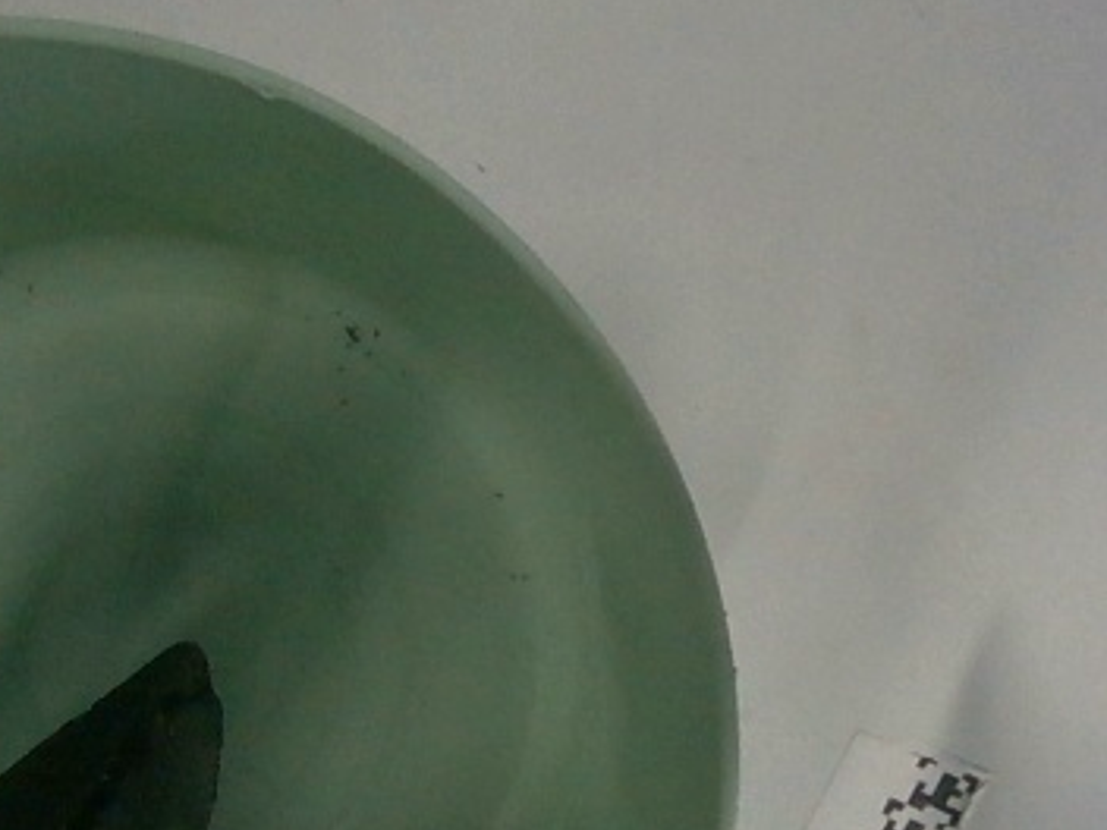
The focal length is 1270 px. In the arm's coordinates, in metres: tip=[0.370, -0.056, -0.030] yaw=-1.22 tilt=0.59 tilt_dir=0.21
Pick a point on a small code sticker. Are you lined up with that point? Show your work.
Small code sticker: pixel (907, 818)
Going straight down, the gripper lands at: (712, 668)
Error right in the picture ≈ 0.028 m
Error up in the picture ≈ -0.022 m
Picture right, in the arm's axes = (cos(yaw), sin(yaw)) = (cos(-1.22), sin(-1.22)) = (0.344, -0.939)
Picture up, in the arm's axes = (-sin(yaw), cos(yaw)) = (0.939, 0.344)
Move = error right · picture right + error up · picture up = 0.028 · (0.344, -0.939) + (-0.022) · (0.939, 0.344) = (-0.011, -0.034) m
Goal = tip + move = (0.370, -0.056) + (-0.011, -0.034) = (0.359, -0.090) m
Distance to move = √((-0.011)² + (-0.034)²) = 0.036 m
Lined up (within 0.02 m)? 0.036 ≥ 0.02, so no
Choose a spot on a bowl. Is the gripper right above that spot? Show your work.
Bowl: pixel (73, 573)
Going straight down, the gripper lands at: (712, 668)
Error right in the picture ≈ -0.067 m
Error up in the picture ≈ 0.005 m
Picture right, in the arm's axes = (cos(yaw), sin(yaw)) = (cos(-1.22), sin(-1.22)) = (0.344, -0.939)
Picture up, in the arm's axes = (-sin(yaw), cos(yaw)) = (0.939, 0.344)
Move = error right · picture right + error up · picture up = -0.067 · (0.344, -0.939) + 0.005 · (0.939, 0.344) = (-0.018, 0.065) m
Goal = tip + move = (0.370, -0.056) + (-0.018, 0.065) = (0.352, 0.009) m
Distance to move = √((-0.018)² + 0.065²) = 0.067 m
Lined up (within 0.02 m)? 0.067 ≥ 0.02, so no
